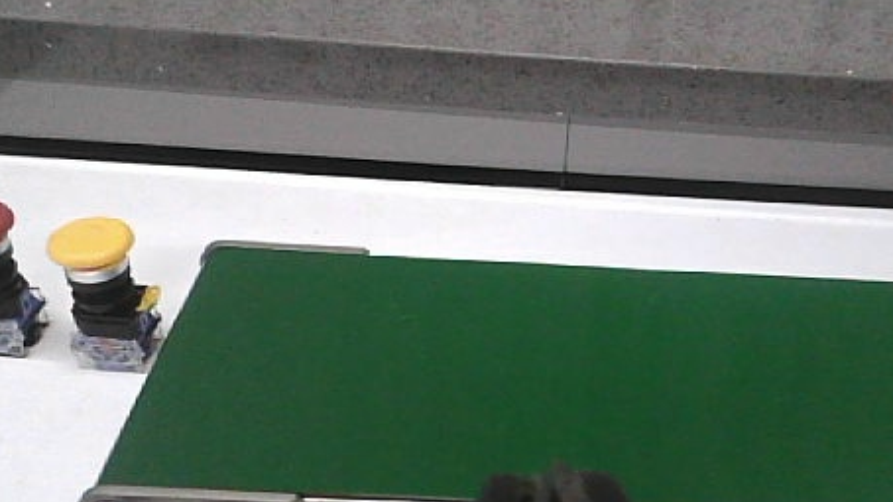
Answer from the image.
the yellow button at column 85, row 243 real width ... 3.8cm
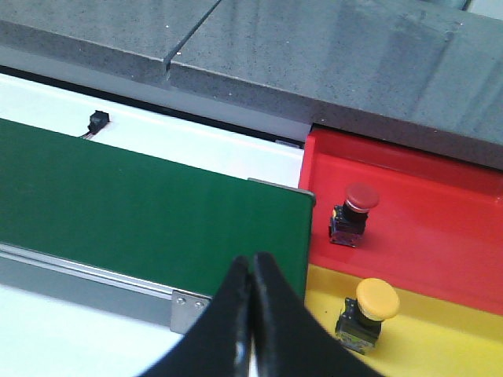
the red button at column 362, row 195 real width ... 3.7cm
